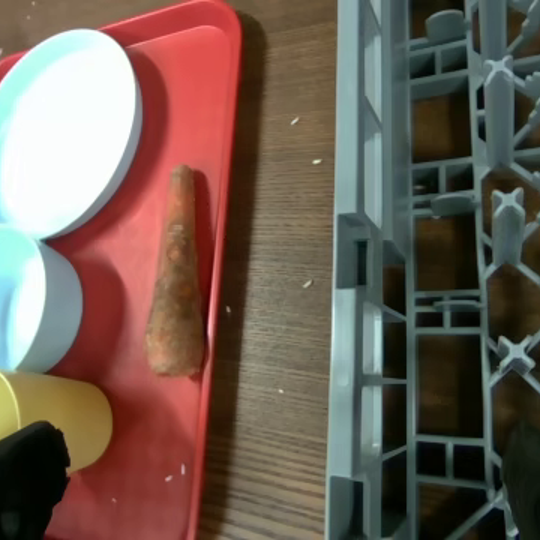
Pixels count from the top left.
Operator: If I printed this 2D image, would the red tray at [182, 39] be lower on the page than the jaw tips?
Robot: no
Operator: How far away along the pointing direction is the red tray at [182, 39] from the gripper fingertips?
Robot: 0.351 metres
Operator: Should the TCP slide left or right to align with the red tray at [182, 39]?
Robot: left
